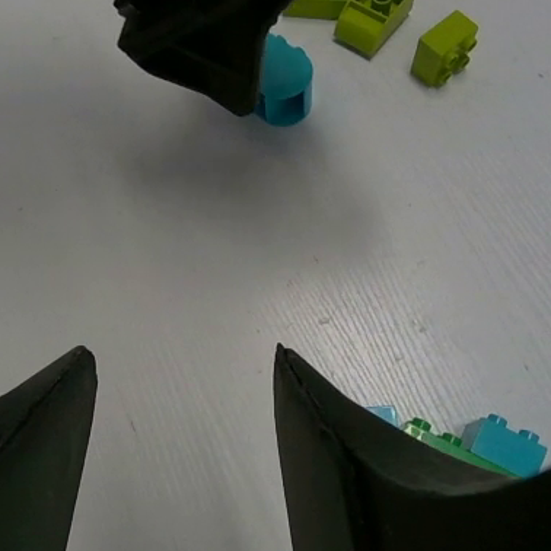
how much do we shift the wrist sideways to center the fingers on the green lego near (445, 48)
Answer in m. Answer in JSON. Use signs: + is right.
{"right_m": 0.15}
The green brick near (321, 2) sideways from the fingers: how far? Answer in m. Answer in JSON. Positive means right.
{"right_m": 0.08}
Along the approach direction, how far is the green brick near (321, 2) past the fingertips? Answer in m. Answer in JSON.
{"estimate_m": 0.32}
